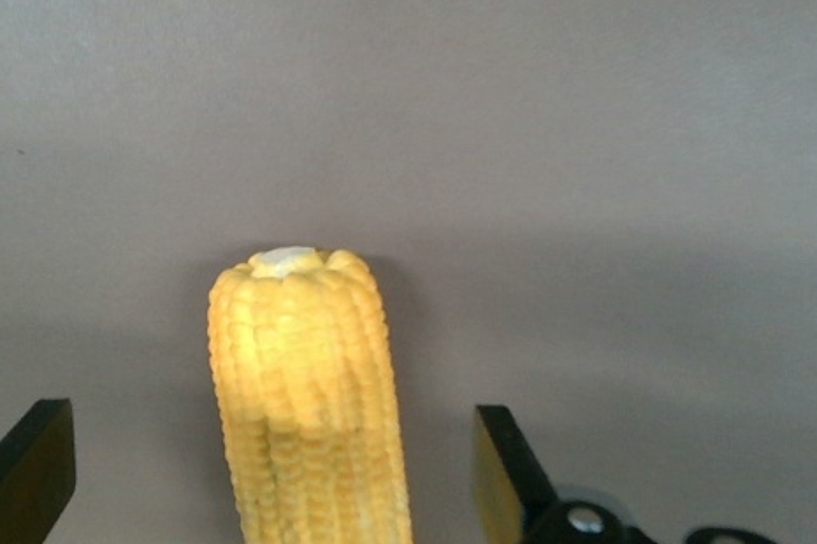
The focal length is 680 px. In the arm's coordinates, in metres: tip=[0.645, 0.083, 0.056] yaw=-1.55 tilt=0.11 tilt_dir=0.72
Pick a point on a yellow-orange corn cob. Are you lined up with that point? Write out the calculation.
Yellow-orange corn cob: at (306, 425)
Spot straight below the gripper: (286, 397)
Offset right in the picture ≈ 0.005 m
Offset up in the picture ≈ -0.008 m
Picture right, in the arm's axes = (cos(yaw), sin(yaw)) = (cos(-1.55), sin(-1.55)) = (0.021, -1.000)
Picture up, in the arm's axes = (-sin(yaw), cos(yaw)) = (1.000, 0.021)
Move = offset right × picture right + offset up × picture up = 0.005 × (0.021, -1.000) + (-0.008) × (1.000, 0.021) = (-0.008, -0.005) m
New position = tip + move = (0.645, 0.083) + (-0.008, -0.005) = (0.637, 0.078) m
Distance to move = √((-0.008)² + (-0.005)²) = 0.009 m
Lined up (within 0.02 m)? 0.009 < 0.02, so yes
